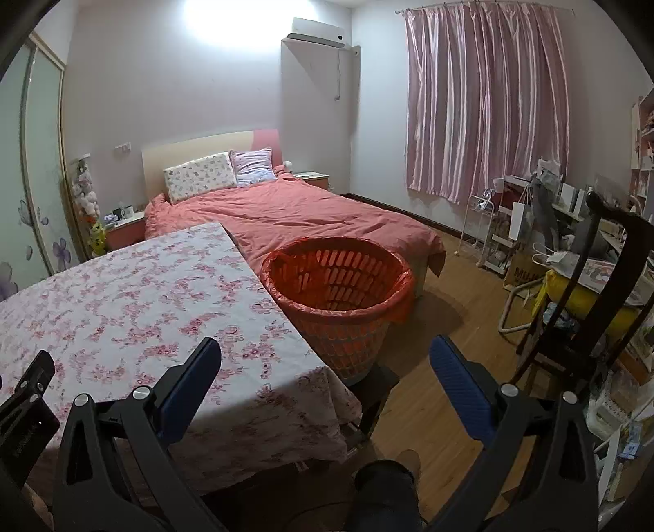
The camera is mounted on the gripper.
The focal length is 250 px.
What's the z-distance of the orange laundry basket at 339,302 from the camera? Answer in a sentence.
The depth is 0.65 m.
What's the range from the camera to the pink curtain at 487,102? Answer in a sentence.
I'd say 1.55 m.
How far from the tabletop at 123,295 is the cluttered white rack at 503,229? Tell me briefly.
roughly 2.30 m
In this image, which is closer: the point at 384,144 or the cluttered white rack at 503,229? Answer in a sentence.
The closer one is the cluttered white rack at 503,229.
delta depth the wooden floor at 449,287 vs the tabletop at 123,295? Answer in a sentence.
I'd say 1.28 m.
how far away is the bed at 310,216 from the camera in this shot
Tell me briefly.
Approximately 1.46 m.
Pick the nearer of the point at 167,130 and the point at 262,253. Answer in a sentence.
I'd say the point at 262,253.
